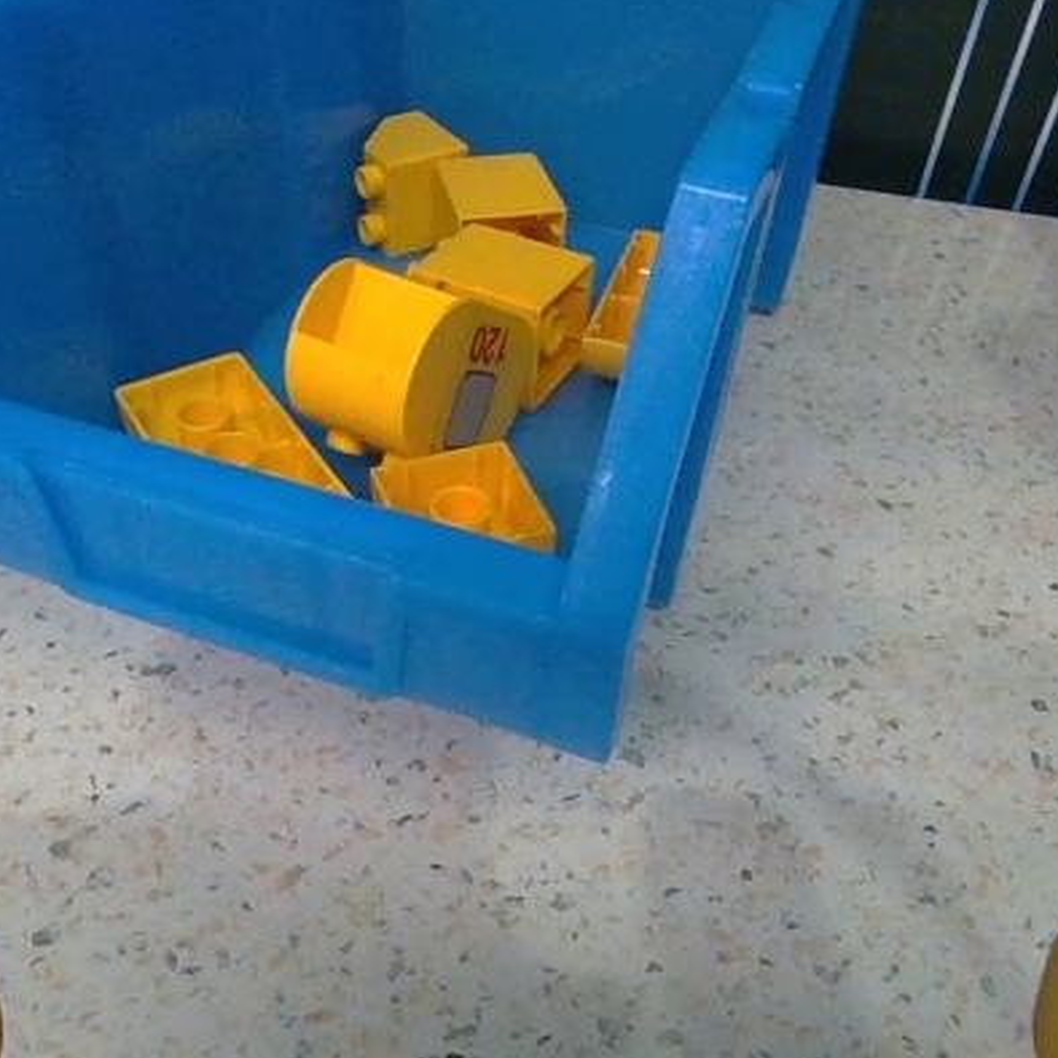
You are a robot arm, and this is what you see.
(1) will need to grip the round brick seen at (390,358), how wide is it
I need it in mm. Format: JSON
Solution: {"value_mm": 38}
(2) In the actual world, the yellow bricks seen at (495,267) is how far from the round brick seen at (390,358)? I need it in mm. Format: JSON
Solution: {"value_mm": 66}
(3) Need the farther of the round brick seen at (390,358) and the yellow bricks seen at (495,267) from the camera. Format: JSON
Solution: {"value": "yellow bricks"}
